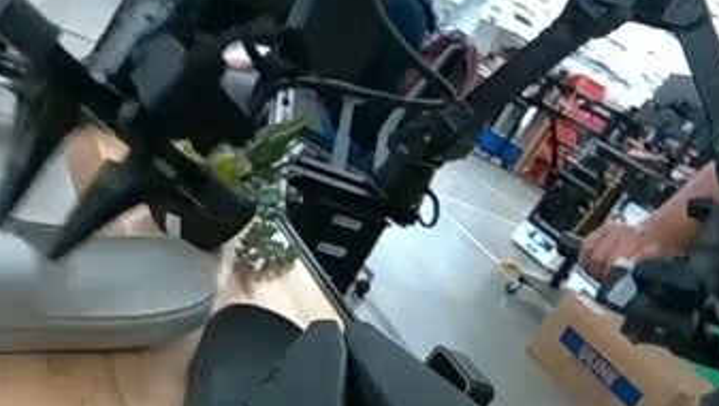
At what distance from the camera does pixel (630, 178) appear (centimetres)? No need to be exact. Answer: 418 centimetres
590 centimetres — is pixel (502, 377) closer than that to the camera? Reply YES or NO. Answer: YES
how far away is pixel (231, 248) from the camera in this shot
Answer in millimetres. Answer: 614 millimetres
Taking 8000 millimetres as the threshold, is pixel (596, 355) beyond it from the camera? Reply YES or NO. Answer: NO
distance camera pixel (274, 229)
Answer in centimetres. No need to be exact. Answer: 61 centimetres
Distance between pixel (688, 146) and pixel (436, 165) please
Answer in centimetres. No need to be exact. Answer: 332 centimetres
